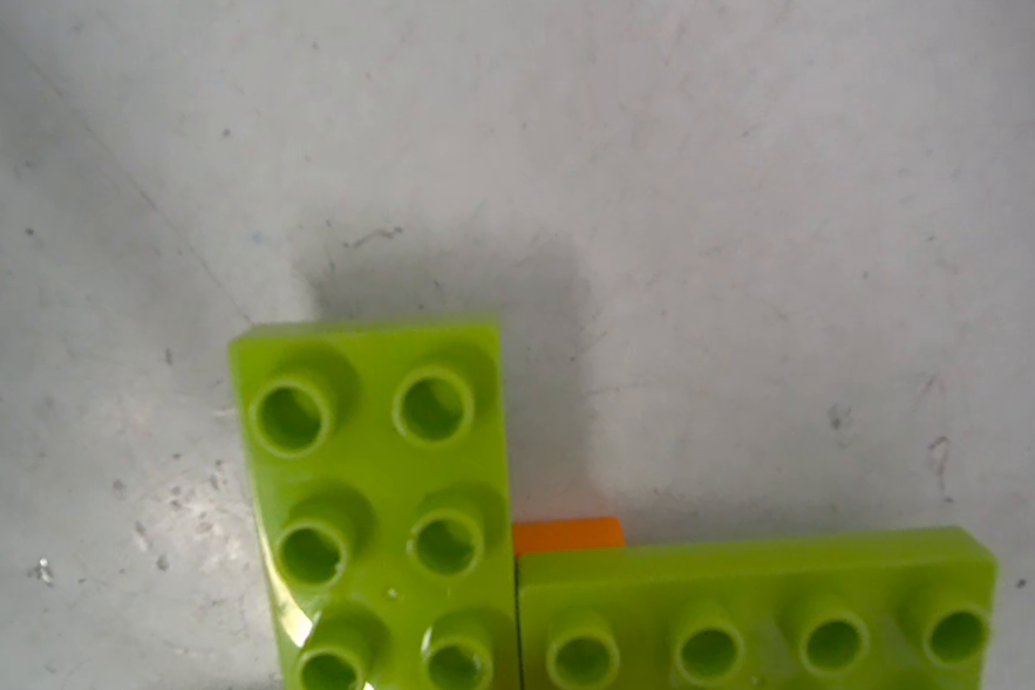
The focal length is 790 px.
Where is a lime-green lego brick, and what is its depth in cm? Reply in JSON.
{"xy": [366, 403], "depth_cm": 9.3}
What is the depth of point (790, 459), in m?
0.120
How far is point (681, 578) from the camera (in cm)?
10.1
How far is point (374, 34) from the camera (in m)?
0.100
